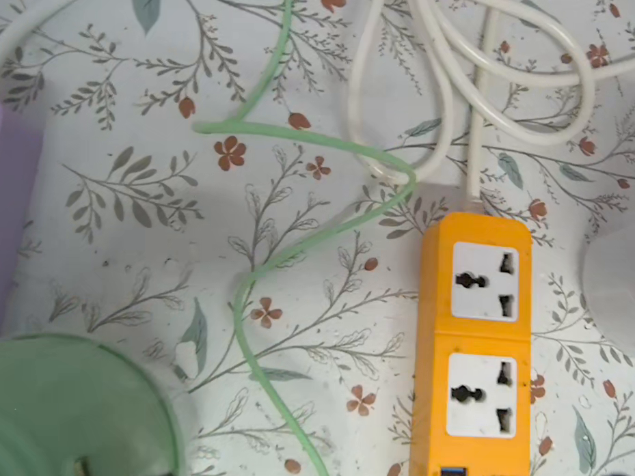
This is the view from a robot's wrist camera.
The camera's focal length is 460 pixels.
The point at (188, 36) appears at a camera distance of 0.258 m.
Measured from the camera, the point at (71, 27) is 0.258 m away.
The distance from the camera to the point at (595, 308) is 0.223 m.
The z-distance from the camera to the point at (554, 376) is 0.227 m.
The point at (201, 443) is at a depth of 0.221 m.
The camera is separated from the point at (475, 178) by 0.236 m.
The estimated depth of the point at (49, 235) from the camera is 0.239 m.
